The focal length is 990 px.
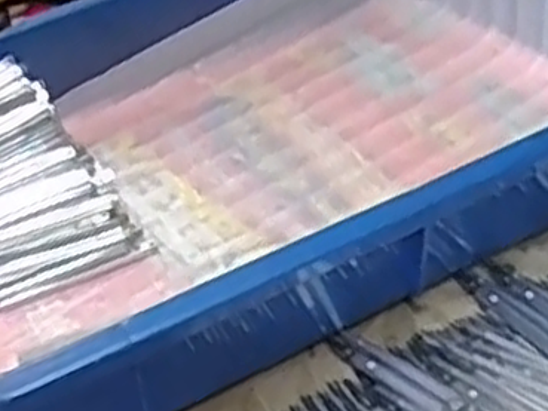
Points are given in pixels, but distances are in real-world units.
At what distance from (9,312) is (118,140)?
0.146 metres

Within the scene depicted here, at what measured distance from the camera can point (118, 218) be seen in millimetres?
528

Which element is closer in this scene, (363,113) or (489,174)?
(489,174)

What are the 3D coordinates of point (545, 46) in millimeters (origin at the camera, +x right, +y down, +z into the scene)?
(165, -97, 620)

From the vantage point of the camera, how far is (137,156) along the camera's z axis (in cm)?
59.1

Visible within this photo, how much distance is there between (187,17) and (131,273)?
200 mm

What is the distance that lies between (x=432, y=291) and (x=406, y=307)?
0.017 meters

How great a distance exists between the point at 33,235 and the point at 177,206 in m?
0.084

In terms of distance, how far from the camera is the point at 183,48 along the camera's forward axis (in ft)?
2.112

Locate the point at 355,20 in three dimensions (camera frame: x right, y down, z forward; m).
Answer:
(0.055, -0.127, 0.686)

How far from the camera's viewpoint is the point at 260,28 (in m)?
0.669

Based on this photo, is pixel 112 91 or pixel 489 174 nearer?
pixel 489 174

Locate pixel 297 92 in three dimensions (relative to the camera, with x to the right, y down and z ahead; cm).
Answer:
(1.5, -7.2, 63.7)

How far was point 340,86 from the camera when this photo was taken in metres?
0.638

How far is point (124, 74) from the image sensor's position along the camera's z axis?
631mm

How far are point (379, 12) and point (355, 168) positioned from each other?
0.530 ft

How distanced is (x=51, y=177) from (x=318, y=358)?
0.176m

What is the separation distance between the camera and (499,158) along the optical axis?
46.2 centimetres

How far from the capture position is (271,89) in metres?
0.638

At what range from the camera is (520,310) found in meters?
0.480
